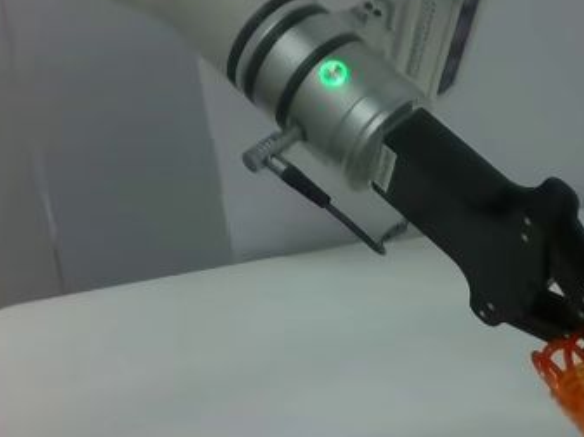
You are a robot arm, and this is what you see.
How much farther from the viewer is pixel 288,274 than pixel 281,430, in centimeters? Reply in plain English. 26.3cm more distance.
Tell me the distance from the camera to pixel 175,214. (Unit: centimeters) Reply in plain English. Roughly 123.7cm from the viewpoint.
How far back from pixel 349,162 is pixel 168,243 along the optical axis, in centimeters? Reply in plain English. The gap is 78.4cm.
How far off is pixel 519,26 from whoever took this picture, in centimeters? Reply in plain English. About 88.3cm from the camera.
how far is it pixel 349,162 to pixel 175,214
(Unit: centimeters) Reply in plain English. About 79.0cm apart.
Is the camera more than 200cm away from pixel 541,37? (yes/no) no
Say how far pixel 168,243 is from pixel 288,274. (Unit: centimeters) Reply in plain English. Close to 43.8cm.
Find the distance between pixel 541,37 and pixel 519,26. (Unit: centimeters) Reply in plain English. Close to 2.3cm.
